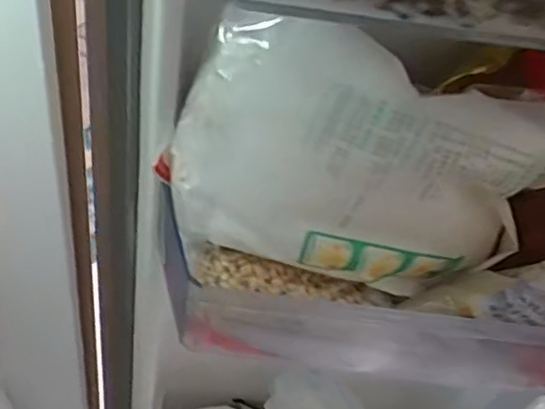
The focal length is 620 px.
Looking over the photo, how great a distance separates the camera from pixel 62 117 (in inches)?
18.53

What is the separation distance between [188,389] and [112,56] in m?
0.53

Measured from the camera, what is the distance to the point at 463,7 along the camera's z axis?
23.4cm

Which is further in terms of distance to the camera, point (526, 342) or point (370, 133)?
point (526, 342)

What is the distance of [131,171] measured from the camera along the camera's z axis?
1.482 ft

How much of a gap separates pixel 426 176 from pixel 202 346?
0.19m

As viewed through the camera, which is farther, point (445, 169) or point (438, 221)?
point (438, 221)

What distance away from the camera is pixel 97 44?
37.9cm

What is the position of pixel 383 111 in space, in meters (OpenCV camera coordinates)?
(0.053, -0.046, 0.316)

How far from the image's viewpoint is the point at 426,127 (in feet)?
1.03

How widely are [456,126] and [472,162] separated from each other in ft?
0.07

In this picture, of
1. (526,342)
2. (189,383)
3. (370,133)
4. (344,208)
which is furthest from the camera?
(189,383)

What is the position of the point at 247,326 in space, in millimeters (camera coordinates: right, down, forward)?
(-16, 76, 391)

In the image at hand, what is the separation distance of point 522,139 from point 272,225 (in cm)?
13.7

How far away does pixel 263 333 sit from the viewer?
0.40m

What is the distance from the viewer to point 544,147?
13.28 inches

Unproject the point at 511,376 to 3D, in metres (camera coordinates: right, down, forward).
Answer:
(0.154, 0.112, 0.433)

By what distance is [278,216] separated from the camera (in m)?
0.36

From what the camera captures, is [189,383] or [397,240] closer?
[397,240]

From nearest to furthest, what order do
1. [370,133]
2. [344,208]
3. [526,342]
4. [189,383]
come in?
[370,133] < [344,208] < [526,342] < [189,383]

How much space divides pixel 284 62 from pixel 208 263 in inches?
5.70

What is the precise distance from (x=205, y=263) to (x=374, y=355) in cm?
12.4

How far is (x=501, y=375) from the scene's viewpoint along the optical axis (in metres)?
0.43
